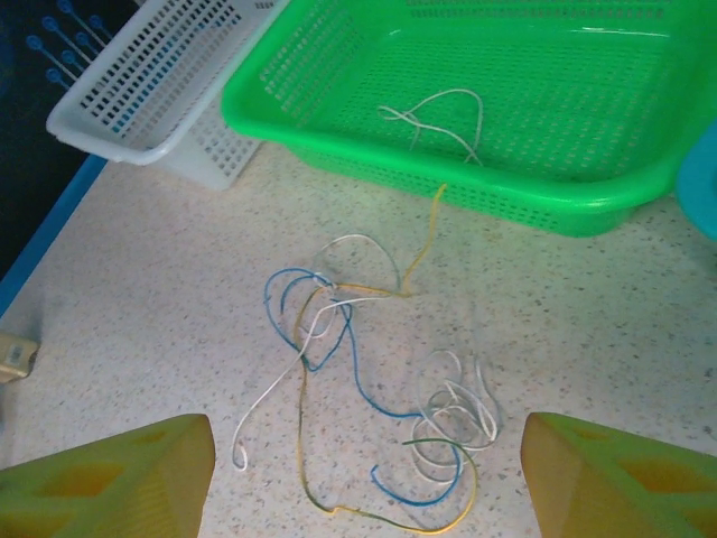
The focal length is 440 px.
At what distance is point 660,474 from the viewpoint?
7.1 centimetres

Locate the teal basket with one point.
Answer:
(704,196)

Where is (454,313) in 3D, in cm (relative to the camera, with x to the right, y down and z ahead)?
(6.8, 2.9, 31.6)

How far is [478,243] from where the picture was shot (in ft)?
1.092

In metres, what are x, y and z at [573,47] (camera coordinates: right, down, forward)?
(0.185, -0.196, 0.376)

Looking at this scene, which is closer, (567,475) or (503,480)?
(567,475)

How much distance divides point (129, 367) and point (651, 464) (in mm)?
444

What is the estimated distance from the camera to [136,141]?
0.574 m

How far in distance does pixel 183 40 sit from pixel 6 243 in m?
0.376

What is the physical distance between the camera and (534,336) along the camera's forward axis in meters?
0.286

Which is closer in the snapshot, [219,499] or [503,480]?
[503,480]

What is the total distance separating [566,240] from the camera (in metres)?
0.307

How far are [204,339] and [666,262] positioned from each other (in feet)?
1.192

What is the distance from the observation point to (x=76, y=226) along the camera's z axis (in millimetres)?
578

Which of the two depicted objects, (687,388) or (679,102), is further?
(679,102)

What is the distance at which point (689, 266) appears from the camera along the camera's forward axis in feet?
0.881

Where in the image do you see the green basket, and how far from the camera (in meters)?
[504,196], 0.238 meters

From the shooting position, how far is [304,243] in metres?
0.403
